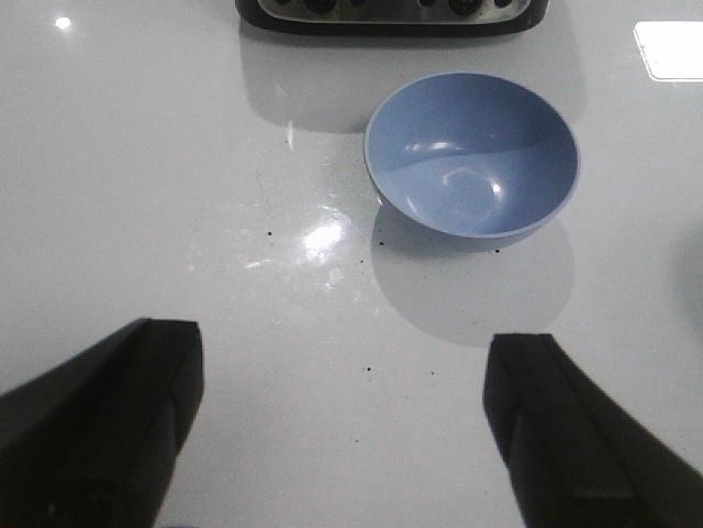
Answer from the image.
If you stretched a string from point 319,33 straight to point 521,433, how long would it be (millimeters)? Somewhere around 426 mm.
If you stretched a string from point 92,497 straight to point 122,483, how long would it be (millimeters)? Somewhere around 4 mm.
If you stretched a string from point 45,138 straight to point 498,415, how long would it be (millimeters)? Somewhere around 432 mm.
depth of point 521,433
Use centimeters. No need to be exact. That's 9 cm.
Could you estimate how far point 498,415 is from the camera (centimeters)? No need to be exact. About 10 cm.
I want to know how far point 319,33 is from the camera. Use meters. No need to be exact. The camera is 0.46 m from point 319,33.
